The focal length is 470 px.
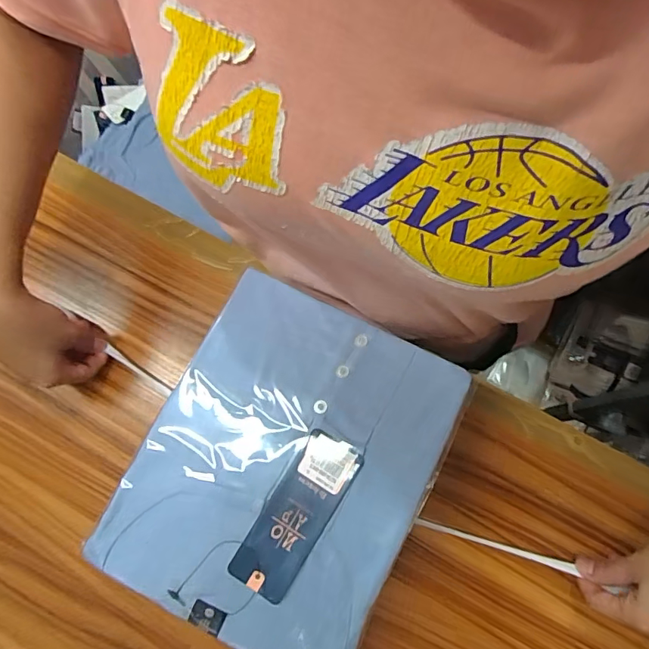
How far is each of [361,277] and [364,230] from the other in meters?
0.095

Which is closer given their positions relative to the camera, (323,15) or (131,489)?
(323,15)

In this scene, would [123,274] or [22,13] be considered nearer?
[22,13]

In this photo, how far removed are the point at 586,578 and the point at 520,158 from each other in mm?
381

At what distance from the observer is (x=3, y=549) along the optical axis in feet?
1.438

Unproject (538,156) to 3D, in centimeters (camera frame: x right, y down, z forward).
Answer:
(7.2, -5.7, 15.6)

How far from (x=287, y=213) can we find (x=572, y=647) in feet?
1.463

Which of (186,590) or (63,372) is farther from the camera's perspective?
(63,372)

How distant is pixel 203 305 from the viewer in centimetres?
49.2

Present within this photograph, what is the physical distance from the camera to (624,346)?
3.549 ft

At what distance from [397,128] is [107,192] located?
1.489 feet

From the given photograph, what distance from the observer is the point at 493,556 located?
42.1 centimetres

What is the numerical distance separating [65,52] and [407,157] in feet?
1.019

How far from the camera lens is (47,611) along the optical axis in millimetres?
411

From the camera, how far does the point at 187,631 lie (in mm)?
417

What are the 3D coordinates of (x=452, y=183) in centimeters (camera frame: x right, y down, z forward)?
(4.8, -5.3, 17.4)

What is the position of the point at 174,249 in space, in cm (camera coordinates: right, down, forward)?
(-16.0, -8.1, 50.9)

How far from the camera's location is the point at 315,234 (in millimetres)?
236

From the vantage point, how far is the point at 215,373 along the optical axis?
37.0 centimetres

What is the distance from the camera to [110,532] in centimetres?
35.5

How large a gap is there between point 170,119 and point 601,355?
118.2 centimetres

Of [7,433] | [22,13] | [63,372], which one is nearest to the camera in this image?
[22,13]

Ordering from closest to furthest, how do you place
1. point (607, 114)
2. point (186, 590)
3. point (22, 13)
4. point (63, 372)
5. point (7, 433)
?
point (607, 114), point (22, 13), point (186, 590), point (63, 372), point (7, 433)
